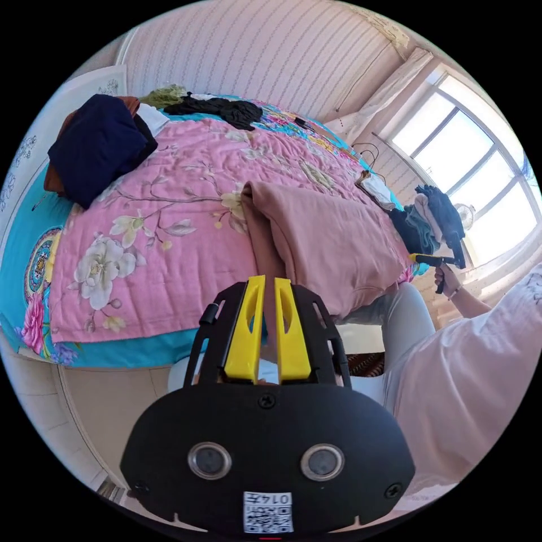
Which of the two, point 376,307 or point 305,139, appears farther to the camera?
point 305,139

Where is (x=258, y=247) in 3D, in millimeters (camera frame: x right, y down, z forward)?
(-25, -51, 275)

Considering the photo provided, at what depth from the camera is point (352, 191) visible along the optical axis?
0.587 meters

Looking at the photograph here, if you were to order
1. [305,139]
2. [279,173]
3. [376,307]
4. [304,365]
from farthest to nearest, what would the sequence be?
[305,139] > [376,307] > [279,173] > [304,365]

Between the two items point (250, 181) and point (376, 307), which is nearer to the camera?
point (250, 181)

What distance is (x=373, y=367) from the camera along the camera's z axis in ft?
1.217

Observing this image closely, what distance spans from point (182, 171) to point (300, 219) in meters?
0.294

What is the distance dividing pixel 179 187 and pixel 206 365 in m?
0.338

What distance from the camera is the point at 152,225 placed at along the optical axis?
214 millimetres

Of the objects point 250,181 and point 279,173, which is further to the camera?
point 279,173

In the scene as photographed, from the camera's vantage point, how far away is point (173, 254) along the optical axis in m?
0.217

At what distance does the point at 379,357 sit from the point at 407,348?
0.122 m

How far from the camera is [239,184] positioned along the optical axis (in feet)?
1.062

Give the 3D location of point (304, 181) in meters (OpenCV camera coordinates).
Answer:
(0.107, -0.322, 0.477)

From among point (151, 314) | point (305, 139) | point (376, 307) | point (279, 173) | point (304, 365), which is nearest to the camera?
point (304, 365)

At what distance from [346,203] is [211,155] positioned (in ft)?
1.313

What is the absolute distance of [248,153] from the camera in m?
0.424

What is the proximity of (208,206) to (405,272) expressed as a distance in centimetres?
77.2

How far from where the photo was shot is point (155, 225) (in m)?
0.217

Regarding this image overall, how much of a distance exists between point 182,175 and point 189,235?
0.573 ft

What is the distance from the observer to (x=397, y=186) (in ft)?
4.164

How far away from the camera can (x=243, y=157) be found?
0.401m

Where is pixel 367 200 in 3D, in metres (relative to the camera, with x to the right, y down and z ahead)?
(0.445, -0.360, 0.619)
